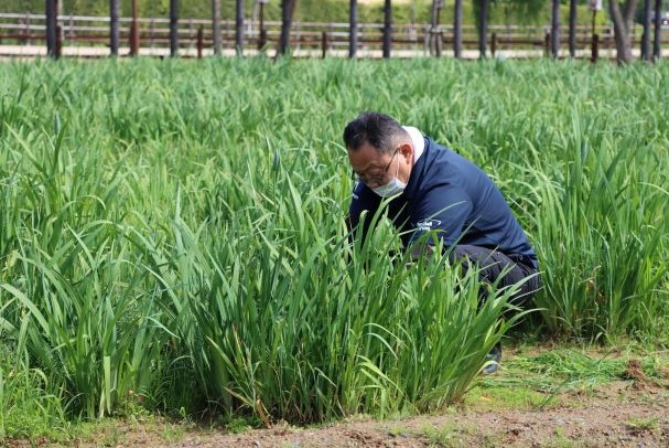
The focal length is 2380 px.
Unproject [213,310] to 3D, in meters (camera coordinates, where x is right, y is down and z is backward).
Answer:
(-0.32, 0.23, -6.33)

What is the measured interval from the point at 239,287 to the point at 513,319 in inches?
32.9

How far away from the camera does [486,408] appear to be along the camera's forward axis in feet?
22.8

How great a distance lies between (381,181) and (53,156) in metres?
2.58

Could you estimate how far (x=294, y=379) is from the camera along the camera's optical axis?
254 inches

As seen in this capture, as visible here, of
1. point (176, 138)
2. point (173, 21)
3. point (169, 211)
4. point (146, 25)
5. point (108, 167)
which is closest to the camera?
point (169, 211)

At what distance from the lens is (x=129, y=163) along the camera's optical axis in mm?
11997

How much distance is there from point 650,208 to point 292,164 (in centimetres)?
140

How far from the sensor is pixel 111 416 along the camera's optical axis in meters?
6.57

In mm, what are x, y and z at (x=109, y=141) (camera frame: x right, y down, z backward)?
(-1275, -466, -13474)

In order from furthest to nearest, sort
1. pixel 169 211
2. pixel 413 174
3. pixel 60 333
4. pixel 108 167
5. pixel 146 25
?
pixel 146 25
pixel 108 167
pixel 169 211
pixel 413 174
pixel 60 333

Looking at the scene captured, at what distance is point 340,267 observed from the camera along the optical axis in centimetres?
659

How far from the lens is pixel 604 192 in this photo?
8.89 metres

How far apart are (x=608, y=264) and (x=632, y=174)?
118cm

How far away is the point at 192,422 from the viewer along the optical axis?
21.6ft

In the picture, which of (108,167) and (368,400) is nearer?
(368,400)

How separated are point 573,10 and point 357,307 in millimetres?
44482

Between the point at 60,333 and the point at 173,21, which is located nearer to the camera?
the point at 60,333

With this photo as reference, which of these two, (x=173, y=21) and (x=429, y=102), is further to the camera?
(x=173, y=21)

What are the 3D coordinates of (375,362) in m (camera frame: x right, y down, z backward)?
(0.12, 0.39, -6.75)

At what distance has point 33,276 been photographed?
6.79 meters

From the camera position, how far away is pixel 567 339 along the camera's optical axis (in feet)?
28.3

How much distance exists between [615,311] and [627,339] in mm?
148
